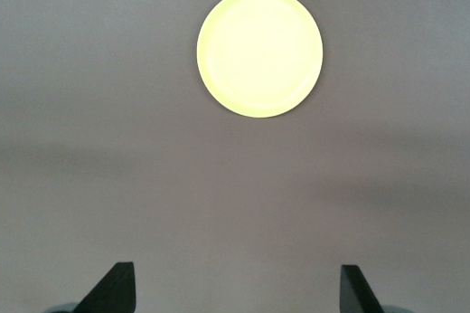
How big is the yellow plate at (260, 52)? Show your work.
Actual span ≈ 18.6 cm
Opposite edges: (214, 7), (304, 98)
Span in pixels = √((304 - 214)² + (98 - 7)²) = 128 px
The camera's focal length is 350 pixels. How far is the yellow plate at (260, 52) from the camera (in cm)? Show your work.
Distance from the camera = focal length × actual span / span in pixels = 350 × 18.6 / 128 = 50.9 cm
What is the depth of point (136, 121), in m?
0.56
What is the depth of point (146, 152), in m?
0.57
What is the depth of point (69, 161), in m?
0.58
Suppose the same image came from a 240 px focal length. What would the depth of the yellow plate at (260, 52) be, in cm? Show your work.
Distance from the camera = focal length × actual span / span in pixels = 240 × 18.6 / 128 = 34.9 cm
